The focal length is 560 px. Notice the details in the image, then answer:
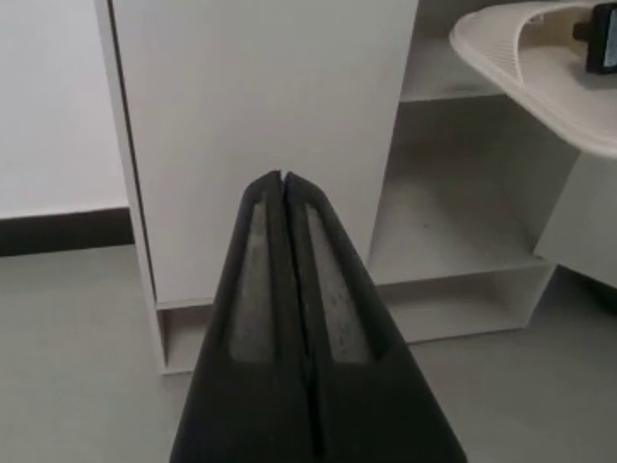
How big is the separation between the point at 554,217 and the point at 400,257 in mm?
158

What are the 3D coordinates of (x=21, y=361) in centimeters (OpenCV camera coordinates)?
(-33.9, 15.4, 62.3)

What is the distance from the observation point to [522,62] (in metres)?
0.385

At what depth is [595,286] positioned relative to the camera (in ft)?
2.575

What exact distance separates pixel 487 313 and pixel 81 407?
1.657 ft

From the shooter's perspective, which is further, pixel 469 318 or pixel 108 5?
pixel 469 318

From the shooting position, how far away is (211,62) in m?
0.393

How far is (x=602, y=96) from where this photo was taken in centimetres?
36.2

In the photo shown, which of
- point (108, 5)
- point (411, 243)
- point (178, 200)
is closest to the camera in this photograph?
point (108, 5)

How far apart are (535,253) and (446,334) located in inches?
5.81

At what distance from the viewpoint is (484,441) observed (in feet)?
2.062

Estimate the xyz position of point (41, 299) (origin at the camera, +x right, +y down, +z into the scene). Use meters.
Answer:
(-0.343, 0.088, 0.682)

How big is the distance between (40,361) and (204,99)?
40.8 centimetres

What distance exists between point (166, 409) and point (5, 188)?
348mm

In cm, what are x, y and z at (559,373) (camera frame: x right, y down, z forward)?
(29.1, 16.6, 70.2)

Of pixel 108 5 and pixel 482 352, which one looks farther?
pixel 482 352

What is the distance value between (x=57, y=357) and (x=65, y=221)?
0.186m

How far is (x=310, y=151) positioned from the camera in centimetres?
46.8

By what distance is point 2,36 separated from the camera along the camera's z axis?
561mm

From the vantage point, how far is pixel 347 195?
51.2cm

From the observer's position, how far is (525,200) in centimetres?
66.3

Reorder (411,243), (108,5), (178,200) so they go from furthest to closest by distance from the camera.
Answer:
(411,243)
(178,200)
(108,5)

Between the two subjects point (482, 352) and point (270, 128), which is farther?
point (482, 352)
